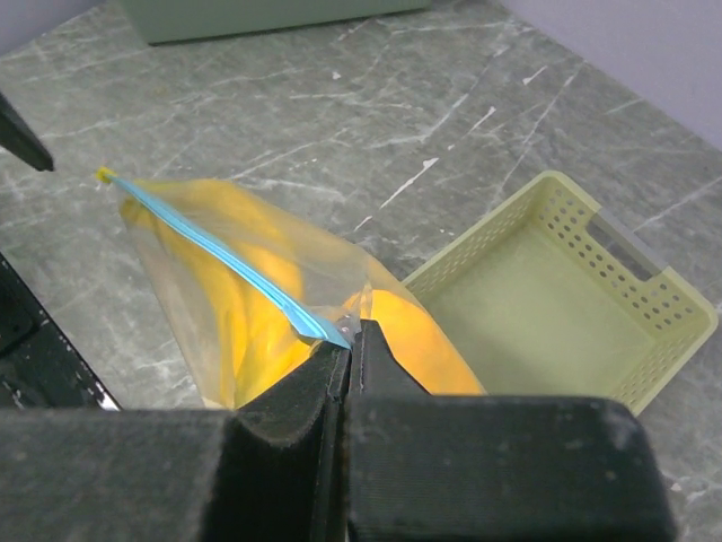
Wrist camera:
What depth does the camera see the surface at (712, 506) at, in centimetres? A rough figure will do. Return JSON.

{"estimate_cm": 44}

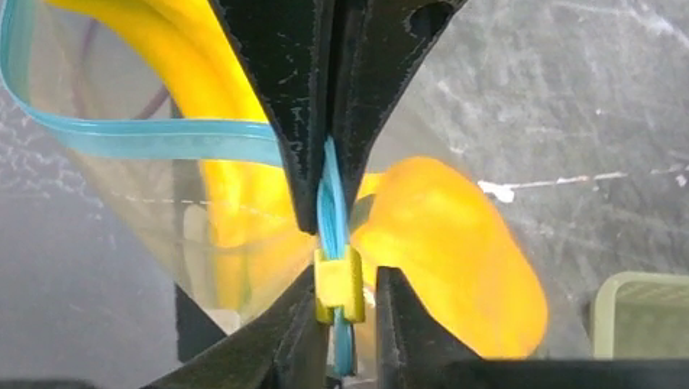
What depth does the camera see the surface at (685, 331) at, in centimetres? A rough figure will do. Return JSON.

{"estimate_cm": 41}

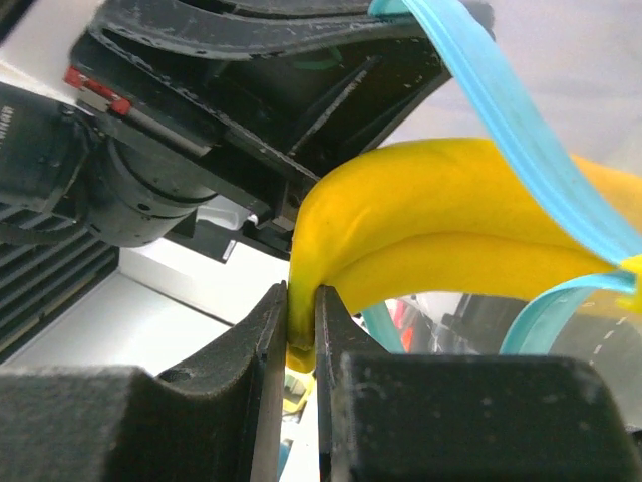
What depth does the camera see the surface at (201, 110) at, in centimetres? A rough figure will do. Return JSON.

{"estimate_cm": 15}

